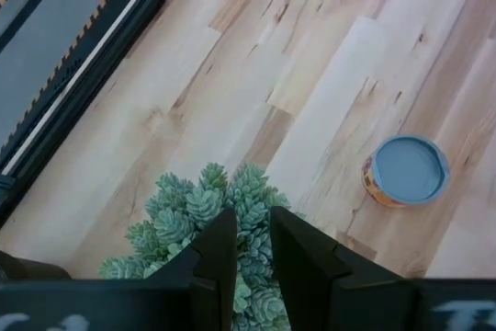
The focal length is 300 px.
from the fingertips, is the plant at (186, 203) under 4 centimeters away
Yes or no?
No.
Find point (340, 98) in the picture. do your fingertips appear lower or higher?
Lower.
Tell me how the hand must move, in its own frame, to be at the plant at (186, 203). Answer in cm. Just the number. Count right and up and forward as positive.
(-3.4, -2.7, 6.7)
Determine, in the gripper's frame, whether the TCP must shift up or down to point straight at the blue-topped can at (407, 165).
down
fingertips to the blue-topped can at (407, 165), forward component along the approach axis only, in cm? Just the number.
16.1
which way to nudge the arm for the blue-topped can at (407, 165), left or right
right
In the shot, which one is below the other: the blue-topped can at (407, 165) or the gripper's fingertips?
The gripper's fingertips.
